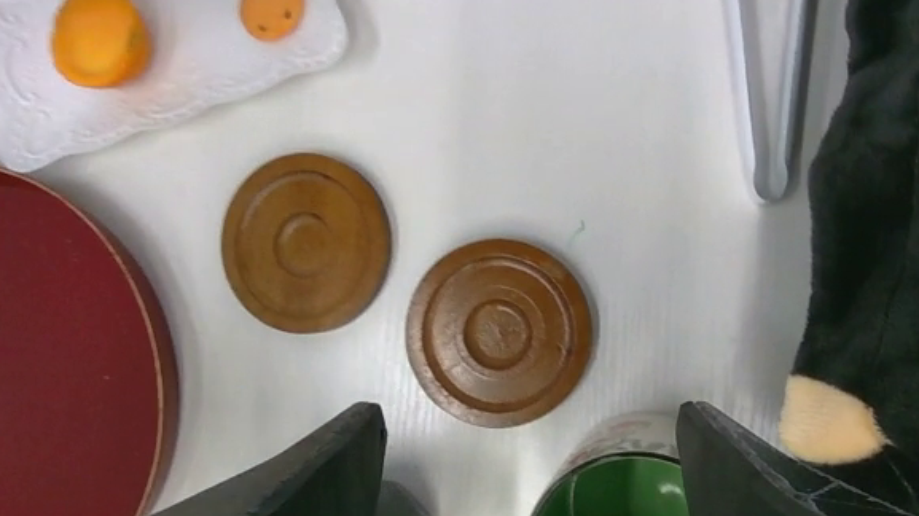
- If the back carried orange discs were knocked straight sideways toward the closer of the photo's left and right edges, which edge would it head for, left or right? Format: JSON
- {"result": "left"}
- After spinning the image a half circle, would the back carried orange discs lie left or right of centre? Format: JSON
- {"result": "right"}
